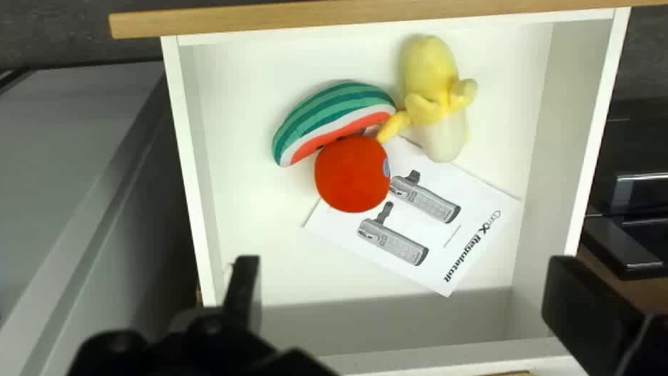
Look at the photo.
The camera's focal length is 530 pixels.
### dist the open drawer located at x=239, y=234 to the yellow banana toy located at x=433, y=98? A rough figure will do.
27 centimetres

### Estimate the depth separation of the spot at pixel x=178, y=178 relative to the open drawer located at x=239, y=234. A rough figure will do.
33 centimetres

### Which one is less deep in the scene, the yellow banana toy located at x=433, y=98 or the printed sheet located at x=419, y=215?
The yellow banana toy

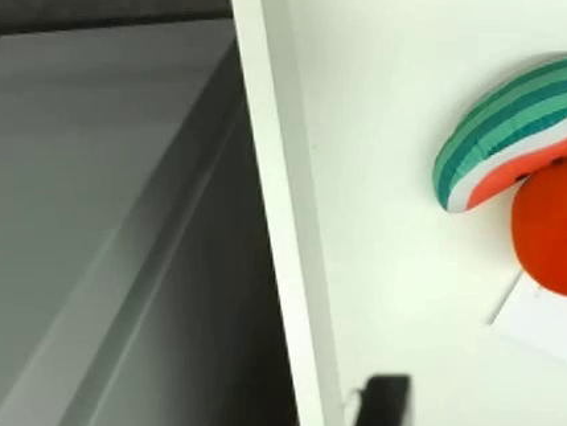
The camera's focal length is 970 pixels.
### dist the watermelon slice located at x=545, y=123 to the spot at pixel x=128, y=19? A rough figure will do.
87 centimetres

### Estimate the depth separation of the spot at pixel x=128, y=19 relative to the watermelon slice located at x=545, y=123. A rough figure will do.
79 centimetres

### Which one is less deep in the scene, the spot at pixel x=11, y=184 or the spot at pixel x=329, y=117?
The spot at pixel x=329, y=117

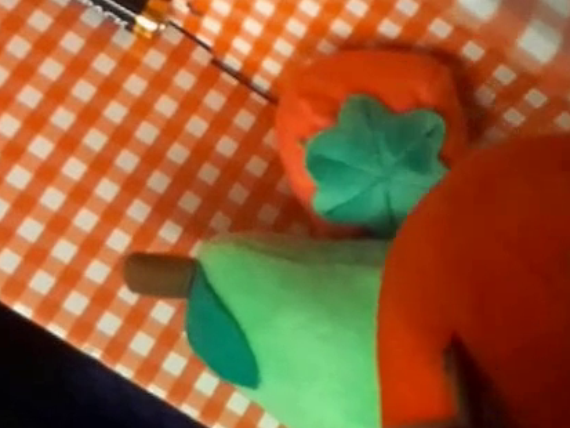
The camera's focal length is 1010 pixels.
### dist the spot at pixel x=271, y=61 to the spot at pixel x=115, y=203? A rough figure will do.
6 centimetres

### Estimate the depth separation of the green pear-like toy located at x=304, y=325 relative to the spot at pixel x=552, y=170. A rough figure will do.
10 centimetres

